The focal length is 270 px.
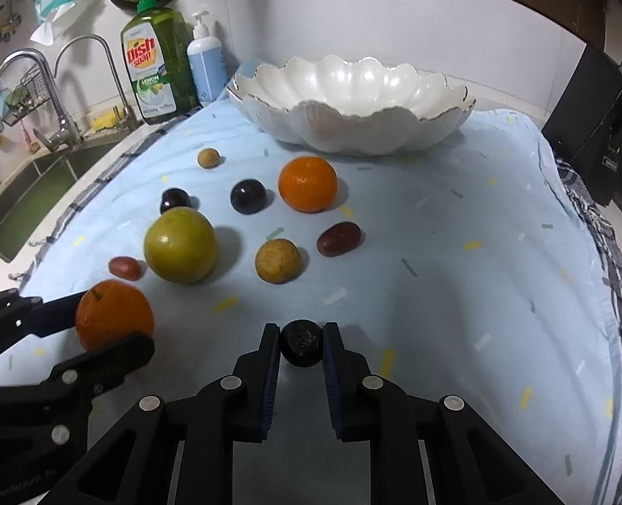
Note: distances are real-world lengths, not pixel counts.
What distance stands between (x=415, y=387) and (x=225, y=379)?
0.306 ft

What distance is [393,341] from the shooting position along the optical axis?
135mm

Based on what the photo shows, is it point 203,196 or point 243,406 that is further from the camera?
point 203,196

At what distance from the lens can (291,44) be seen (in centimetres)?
36.4

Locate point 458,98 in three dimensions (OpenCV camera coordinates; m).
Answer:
(0.177, -0.183, 0.251)

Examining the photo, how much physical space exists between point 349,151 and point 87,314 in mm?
239

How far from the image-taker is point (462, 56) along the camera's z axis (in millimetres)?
309

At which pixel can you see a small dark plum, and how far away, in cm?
(302,342), 11.5 cm

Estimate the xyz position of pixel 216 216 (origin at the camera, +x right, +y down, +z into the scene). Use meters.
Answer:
(-0.075, -0.029, 0.208)

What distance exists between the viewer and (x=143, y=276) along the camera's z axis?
0.17 meters

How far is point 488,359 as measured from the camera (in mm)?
121

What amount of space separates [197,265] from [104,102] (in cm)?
71.5

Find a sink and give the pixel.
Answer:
[32,200]

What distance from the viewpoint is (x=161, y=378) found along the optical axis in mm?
123

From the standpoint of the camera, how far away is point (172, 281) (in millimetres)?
154

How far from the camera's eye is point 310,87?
0.36 metres

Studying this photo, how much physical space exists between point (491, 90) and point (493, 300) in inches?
16.40

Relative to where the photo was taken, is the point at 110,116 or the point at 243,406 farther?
the point at 110,116

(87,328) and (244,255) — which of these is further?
(244,255)
